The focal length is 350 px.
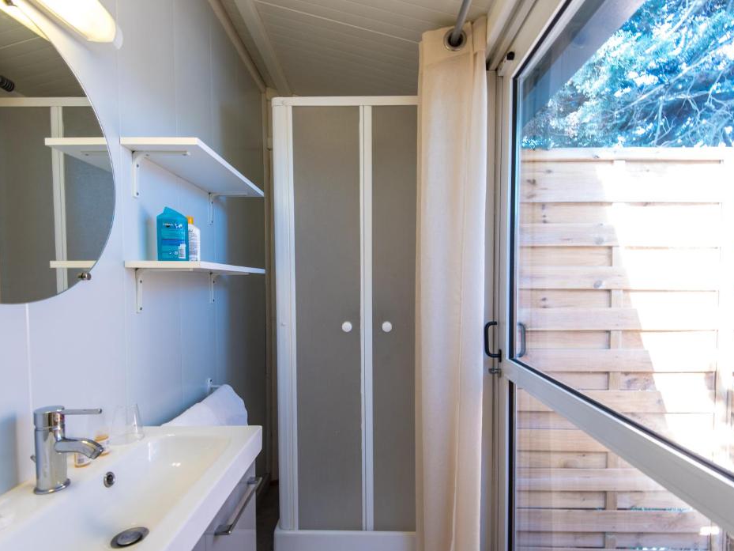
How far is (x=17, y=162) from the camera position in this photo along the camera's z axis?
2.45 feet

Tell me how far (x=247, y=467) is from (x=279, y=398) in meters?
0.71

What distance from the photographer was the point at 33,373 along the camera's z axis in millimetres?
785

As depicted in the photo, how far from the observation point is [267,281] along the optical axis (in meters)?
2.49

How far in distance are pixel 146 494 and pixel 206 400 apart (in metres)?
0.51

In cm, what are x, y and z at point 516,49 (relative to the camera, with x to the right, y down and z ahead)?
(60, -91, 141)

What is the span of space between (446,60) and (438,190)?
0.55 metres

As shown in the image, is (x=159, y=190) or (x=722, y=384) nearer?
(x=722, y=384)

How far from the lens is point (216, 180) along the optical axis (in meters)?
1.49

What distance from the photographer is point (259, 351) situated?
2.32 metres

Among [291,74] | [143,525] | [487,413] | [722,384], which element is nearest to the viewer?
[722,384]

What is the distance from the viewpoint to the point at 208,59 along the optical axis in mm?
1637

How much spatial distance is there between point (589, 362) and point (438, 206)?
31.6 inches

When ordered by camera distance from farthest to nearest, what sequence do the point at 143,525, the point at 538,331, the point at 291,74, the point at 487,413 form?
the point at 291,74, the point at 487,413, the point at 538,331, the point at 143,525

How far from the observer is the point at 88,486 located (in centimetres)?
78

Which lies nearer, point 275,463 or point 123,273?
point 123,273

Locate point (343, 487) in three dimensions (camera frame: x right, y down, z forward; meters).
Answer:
(-0.12, 1.05, 1.74)

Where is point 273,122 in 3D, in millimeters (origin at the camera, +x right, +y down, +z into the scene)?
(-450, -737, 1677)

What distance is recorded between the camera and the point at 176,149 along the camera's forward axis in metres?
1.10

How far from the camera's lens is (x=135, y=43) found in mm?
1144

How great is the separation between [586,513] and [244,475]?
1.09 m

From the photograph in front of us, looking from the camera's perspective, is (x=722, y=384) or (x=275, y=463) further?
(x=275, y=463)

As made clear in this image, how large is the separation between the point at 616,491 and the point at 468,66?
159cm
